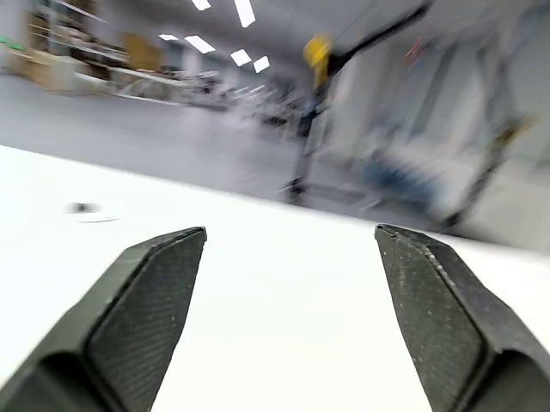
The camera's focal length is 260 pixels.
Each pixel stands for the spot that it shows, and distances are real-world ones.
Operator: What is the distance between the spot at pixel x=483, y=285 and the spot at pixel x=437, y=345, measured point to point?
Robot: approx. 18 mm
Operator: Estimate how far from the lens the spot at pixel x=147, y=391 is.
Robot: approx. 64 mm
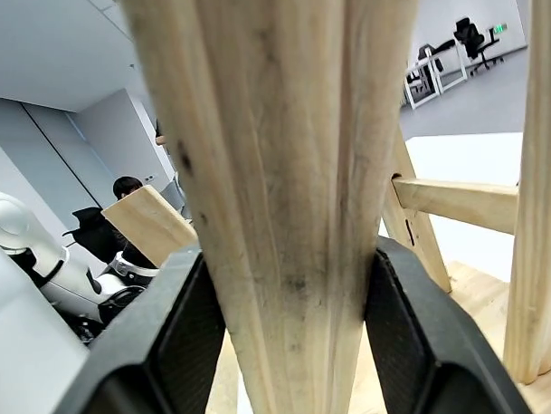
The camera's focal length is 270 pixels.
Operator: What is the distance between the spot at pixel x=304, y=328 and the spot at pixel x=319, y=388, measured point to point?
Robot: approx. 32 mm
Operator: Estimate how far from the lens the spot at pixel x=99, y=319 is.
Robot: approx. 401 mm
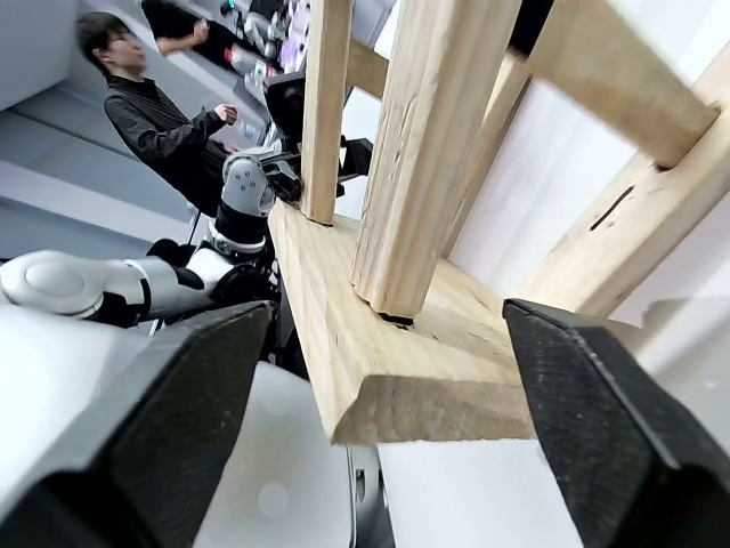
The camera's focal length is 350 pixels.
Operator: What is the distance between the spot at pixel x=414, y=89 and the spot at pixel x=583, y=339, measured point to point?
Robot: approx. 74 mm
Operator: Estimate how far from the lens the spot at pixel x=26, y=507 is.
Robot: approx. 45 mm
